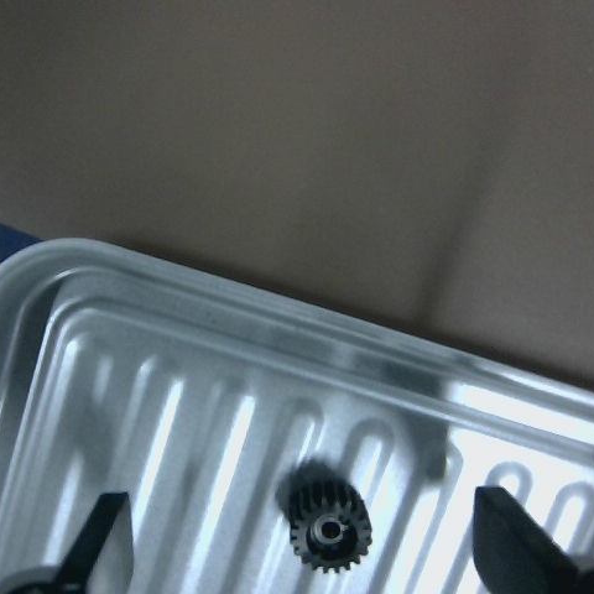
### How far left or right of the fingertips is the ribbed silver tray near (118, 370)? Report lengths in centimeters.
left: 4.9

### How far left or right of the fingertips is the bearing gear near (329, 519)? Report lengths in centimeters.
right: 0.7

